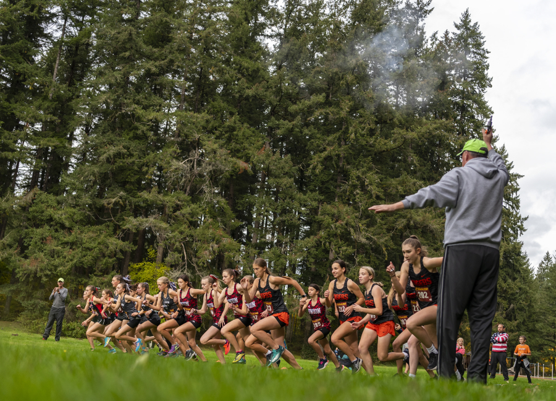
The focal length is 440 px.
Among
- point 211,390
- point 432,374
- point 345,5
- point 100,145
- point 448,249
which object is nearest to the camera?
point 211,390

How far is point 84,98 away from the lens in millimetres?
30109

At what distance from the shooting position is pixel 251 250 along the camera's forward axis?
29.6 meters

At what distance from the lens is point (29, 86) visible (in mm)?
31672

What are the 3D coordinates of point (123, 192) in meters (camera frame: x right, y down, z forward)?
(-10.40, -0.56, 29.69)

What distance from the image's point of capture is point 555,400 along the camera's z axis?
126 inches

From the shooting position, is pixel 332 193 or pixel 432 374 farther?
pixel 332 193

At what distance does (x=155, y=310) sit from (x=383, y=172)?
26.6m

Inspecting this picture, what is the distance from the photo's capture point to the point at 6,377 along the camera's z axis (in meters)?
1.83

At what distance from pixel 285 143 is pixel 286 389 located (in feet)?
122

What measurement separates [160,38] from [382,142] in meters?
18.9

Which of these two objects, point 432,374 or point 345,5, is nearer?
point 432,374

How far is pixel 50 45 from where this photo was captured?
3500cm

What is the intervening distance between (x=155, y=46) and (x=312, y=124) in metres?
13.7

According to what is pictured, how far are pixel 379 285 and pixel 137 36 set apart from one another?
28388mm

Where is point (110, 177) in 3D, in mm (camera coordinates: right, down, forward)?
(-11602, -1602, 30562)

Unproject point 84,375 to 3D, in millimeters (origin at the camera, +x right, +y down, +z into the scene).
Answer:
(-916, 828, 2090)

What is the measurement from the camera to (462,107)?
3891cm

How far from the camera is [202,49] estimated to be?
33.1 meters

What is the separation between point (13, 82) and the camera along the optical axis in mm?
33875

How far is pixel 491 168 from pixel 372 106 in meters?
29.1

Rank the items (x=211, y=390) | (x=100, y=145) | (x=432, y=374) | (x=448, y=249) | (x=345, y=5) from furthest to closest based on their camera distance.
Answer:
(x=345, y=5)
(x=100, y=145)
(x=432, y=374)
(x=448, y=249)
(x=211, y=390)

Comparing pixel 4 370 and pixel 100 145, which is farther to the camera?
pixel 100 145
